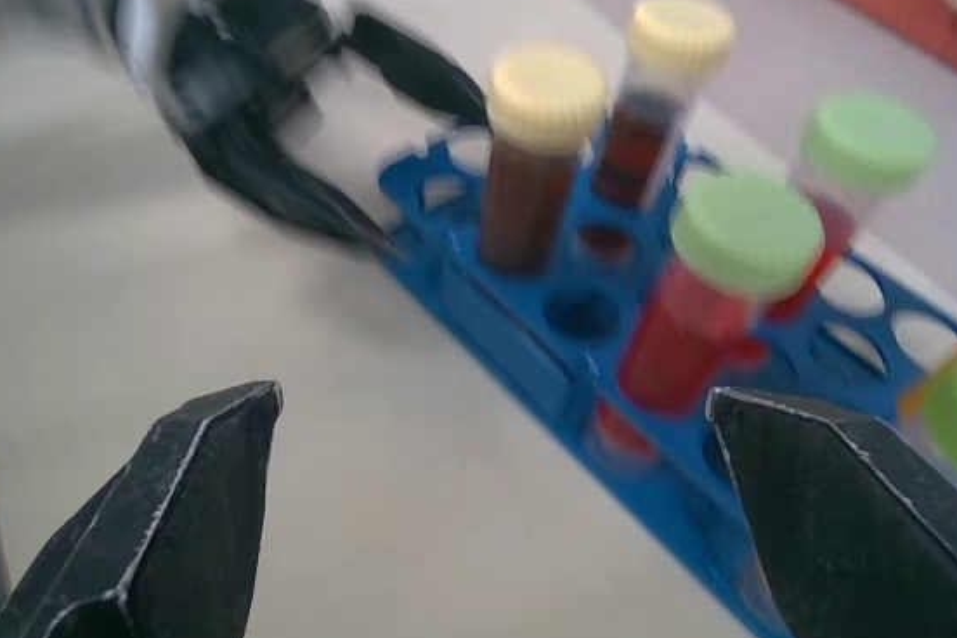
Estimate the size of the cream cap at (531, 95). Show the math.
Physical size ≈ 3.4 cm
Endpoints: (491, 89), (606, 108)
Size in pixels = √((606 − 491)² + (108 − 89)²) = 117 px
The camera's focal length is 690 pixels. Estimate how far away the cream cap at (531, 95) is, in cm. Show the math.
Distance from the camera = focal length × physical size ÷ size in pixels = 690 × 3.4 ÷ 117 = 20.1 cm
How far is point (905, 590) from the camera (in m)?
0.064
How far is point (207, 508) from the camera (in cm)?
7.2
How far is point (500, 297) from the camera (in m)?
0.246
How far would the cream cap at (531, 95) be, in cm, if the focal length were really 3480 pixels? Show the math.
Distance from the camera = focal length × physical size ÷ size in pixels = 3480 × 3.4 ÷ 117 = 101.1 cm
